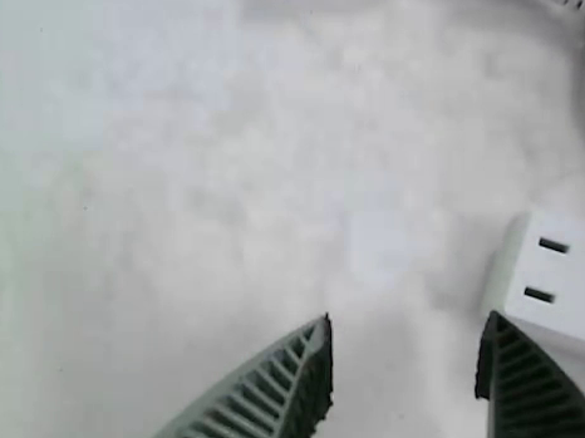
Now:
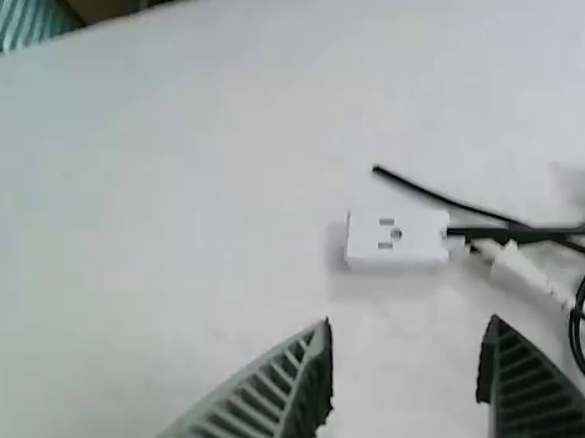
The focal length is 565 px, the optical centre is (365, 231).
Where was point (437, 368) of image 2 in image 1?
[390, 104]
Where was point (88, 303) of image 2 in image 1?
out of view
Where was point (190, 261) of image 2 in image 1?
out of view
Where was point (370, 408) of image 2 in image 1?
[293, 162]
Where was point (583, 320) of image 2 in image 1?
out of view
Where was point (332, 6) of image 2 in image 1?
out of view
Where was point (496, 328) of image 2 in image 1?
on the gripper
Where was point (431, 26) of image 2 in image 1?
out of view
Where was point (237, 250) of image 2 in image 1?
out of view
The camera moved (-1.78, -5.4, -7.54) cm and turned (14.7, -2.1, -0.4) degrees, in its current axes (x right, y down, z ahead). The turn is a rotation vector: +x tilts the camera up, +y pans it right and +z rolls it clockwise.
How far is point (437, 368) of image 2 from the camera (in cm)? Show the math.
Match in image 1: (390, 104)
Lens distortion: small
Without the rotation = (390, 104) rotated by (-14.7, 2.1, 0.4) degrees = (410, 251)
Shift in y = 251 - 368 = -117 px
Pixels from centre = 251 - 231 = 20 px
Depth = (focal length * move down - pixels from centre * move ahead) / shift = (565 * (-5.4) - 20 * (-7.54)) / (-117) = (-3051 - (-150.8)) / (-117) = -2900.2 / (-117) = 24.8 cm
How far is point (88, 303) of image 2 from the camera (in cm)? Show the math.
Match in image 1: out of view, so can't triangulate
Depth by eye: about 30.6 cm
